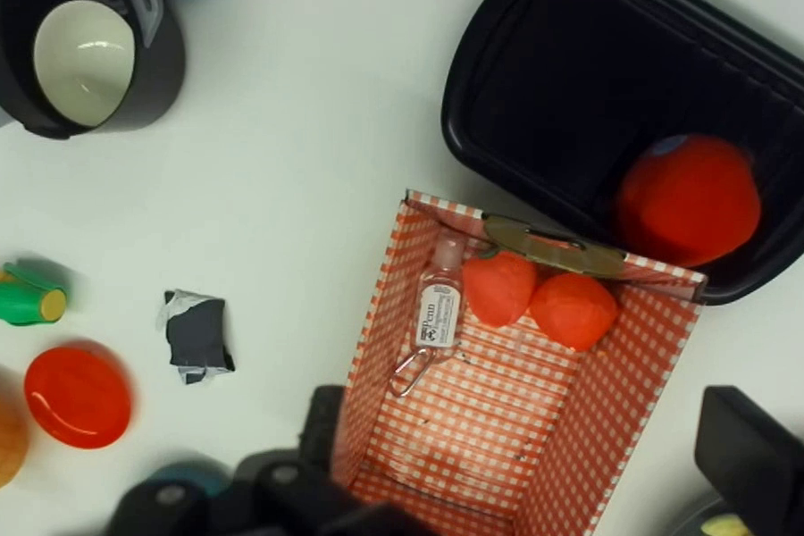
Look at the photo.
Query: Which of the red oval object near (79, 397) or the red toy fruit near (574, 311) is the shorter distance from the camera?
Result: The red toy fruit.
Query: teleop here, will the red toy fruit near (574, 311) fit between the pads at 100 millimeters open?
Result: Yes.
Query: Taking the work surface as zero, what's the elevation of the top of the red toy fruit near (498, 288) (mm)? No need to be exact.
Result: 54 millimeters.
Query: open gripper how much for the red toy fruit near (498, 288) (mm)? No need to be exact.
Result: 46 millimeters.
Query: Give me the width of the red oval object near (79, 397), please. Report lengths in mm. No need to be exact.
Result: 93 millimeters.
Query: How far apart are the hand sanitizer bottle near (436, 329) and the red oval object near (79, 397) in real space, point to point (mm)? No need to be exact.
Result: 315 millimeters.
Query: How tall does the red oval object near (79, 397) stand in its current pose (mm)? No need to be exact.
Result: 17 millimeters.
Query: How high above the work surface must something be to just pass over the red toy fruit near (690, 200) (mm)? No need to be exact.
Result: 79 millimeters.
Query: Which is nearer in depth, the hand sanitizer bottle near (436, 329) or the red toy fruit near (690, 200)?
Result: The red toy fruit.
